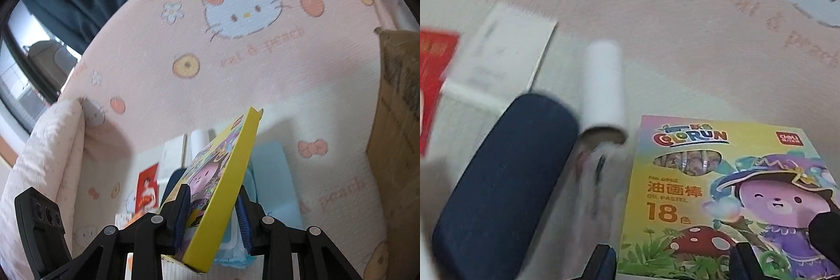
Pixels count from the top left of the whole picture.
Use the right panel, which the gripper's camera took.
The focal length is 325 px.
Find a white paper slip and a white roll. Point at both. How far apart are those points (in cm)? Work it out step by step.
White paper slip: pixel (505, 44), depth ≈ 25.6 cm
White roll: pixel (605, 87), depth ≈ 26.8 cm
Gap in the image plane ≈ 10.9 cm
Depth gap = 26.8 - 25.6 = 1.2 cm
Straight-line distance = √(gap in the image plane² + depth gap²) = √(10.9² + 1.2²) = 11.0 cm
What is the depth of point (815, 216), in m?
0.153
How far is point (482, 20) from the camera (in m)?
0.252
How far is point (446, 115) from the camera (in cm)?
20.6
